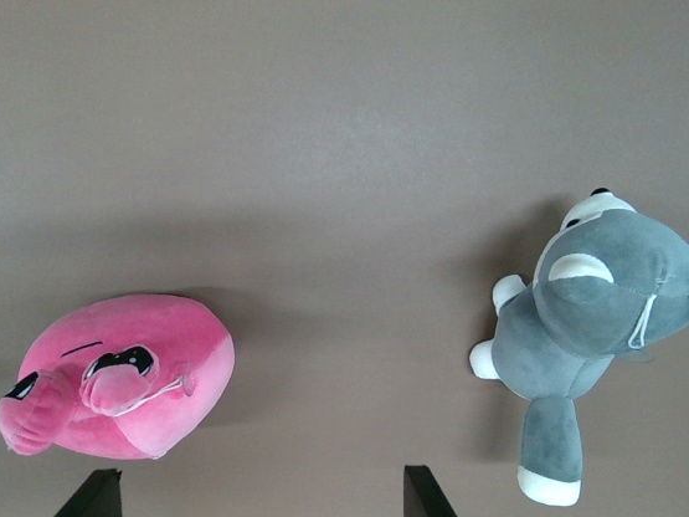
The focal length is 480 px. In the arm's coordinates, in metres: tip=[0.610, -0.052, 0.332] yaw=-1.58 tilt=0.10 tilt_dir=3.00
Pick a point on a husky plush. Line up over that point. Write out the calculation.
Husky plush: at (584, 323)
Where the gripper would land: (285, 288)
Offset right in the picture ≈ 0.228 m
Offset up in the picture ≈ -0.003 m
Picture right, in the arm's axes = (cos(yaw), sin(yaw)) = (cos(-1.58), sin(-1.58)) = (-0.009, -1.000)
Picture up, in the arm's axes = (-sin(yaw), cos(yaw)) = (1.000, -0.009)
Move = offset right × picture right + offset up × picture up = 0.228 × (-0.009, -1.000) + (-0.003) × (1.000, -0.009) = (-0.005, -0.228) m
Goal = tip + move = (0.610, -0.052) + (-0.005, -0.228) = (0.605, -0.280) m
Distance to move = √((-0.005)² + (-0.228)²) = 0.228 m
Lined up already (within 0.02 m)? 0.228 ≥ 0.02, so no
